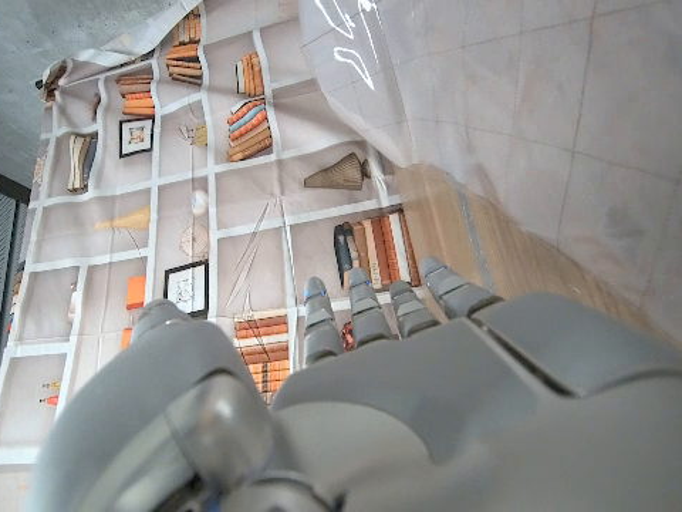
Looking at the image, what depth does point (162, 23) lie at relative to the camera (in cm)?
80.6

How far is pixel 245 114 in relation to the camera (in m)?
0.730

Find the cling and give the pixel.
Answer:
[577,130]

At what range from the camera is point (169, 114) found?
2.516ft

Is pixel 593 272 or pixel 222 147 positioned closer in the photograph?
pixel 593 272

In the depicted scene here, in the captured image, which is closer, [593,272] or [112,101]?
[593,272]

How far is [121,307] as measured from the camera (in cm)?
60.4

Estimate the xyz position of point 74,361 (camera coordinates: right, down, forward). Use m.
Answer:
(-0.526, 0.192, 0.574)

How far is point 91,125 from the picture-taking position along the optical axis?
30.92 inches

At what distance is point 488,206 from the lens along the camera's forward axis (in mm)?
257

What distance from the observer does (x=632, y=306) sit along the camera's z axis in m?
0.144

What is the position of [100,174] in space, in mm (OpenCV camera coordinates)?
(-590, -183, 728)

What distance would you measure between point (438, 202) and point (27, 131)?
1532mm

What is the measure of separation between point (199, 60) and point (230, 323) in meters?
0.652

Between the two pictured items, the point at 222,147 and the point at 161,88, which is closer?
the point at 222,147

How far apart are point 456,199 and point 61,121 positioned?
1036mm

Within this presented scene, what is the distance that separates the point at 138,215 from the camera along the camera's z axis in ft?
2.215

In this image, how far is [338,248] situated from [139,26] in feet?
2.647
